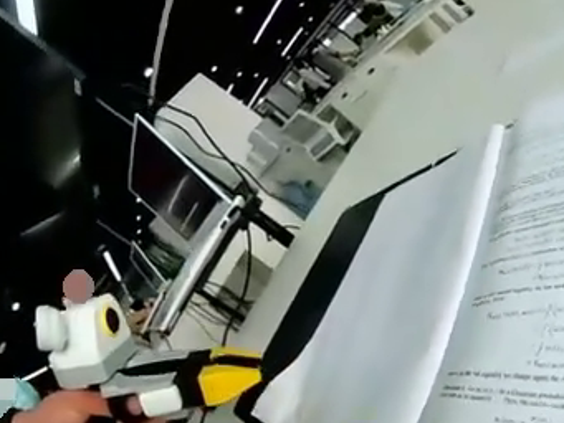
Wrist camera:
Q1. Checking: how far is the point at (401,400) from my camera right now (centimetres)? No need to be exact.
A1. About 16 cm

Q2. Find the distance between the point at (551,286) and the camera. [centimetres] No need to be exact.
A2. About 12 cm

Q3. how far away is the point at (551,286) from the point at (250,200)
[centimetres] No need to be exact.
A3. About 55 cm

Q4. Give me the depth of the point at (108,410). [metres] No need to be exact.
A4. About 0.23 m

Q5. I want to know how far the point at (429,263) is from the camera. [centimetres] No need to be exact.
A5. About 23 cm

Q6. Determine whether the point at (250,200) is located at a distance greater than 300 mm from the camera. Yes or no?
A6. Yes

